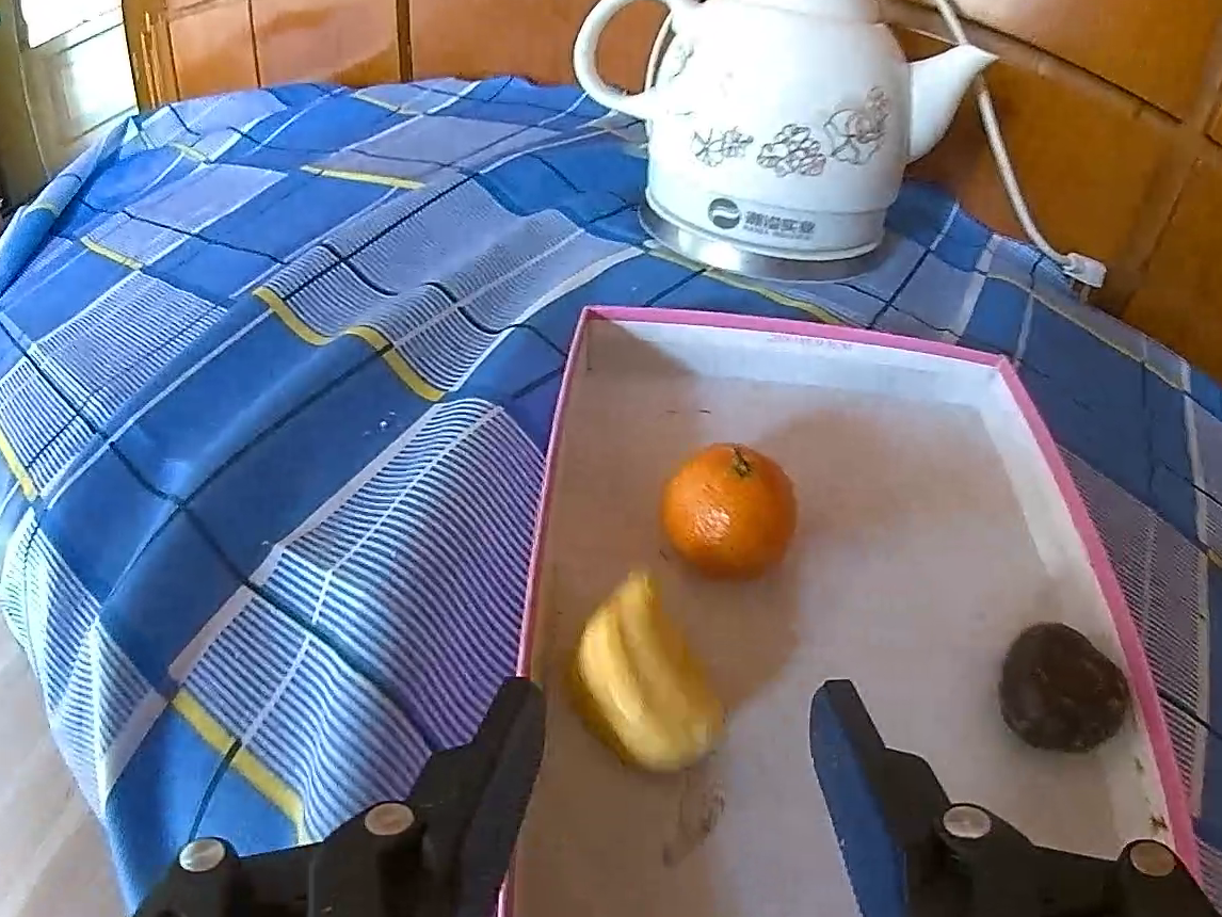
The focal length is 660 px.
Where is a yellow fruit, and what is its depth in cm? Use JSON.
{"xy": [644, 685], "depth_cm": 15.4}
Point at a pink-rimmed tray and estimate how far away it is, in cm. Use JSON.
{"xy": [1086, 524], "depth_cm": 20.3}
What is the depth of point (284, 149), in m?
0.444
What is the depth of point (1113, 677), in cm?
16.6
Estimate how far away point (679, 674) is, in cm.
15.8
